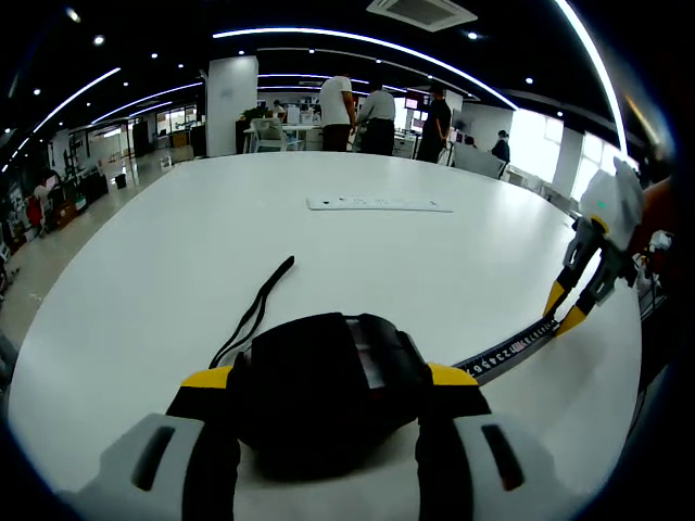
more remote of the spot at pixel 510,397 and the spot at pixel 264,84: the spot at pixel 264,84
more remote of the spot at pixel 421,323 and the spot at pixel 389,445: the spot at pixel 421,323
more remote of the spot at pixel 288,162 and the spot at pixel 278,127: the spot at pixel 278,127
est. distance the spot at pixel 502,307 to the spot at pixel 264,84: 733.1 centimeters
